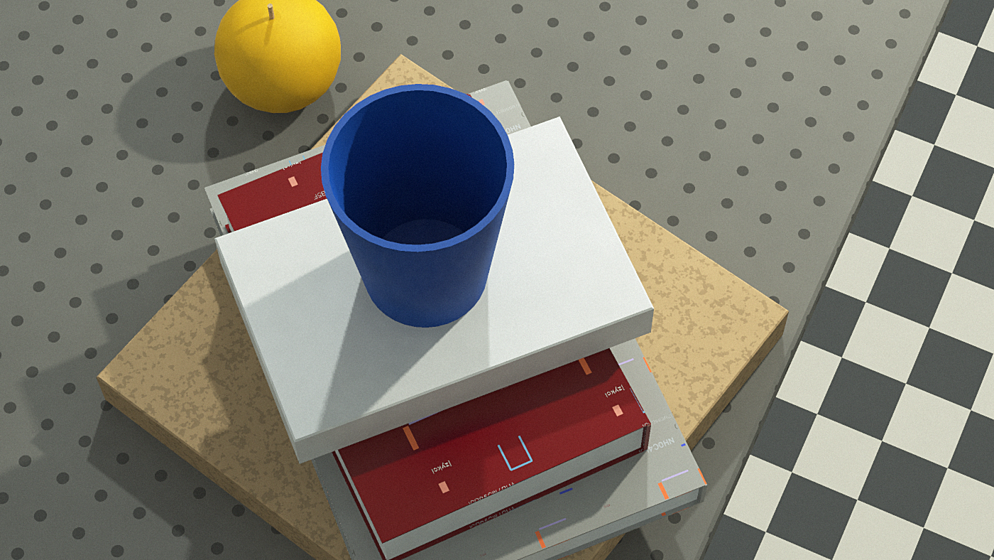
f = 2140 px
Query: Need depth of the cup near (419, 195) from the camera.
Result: It's 92.5 cm away.
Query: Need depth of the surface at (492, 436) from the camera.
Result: It's 92.4 cm away.
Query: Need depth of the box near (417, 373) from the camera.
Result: It's 91.0 cm away.
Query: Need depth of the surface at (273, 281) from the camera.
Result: It's 93.1 cm away.
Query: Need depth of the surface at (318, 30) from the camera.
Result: It's 105.3 cm away.
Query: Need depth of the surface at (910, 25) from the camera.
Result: It's 111.3 cm away.
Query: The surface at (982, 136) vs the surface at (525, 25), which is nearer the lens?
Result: the surface at (525, 25)
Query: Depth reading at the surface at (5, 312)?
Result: Estimated at 104.0 cm.
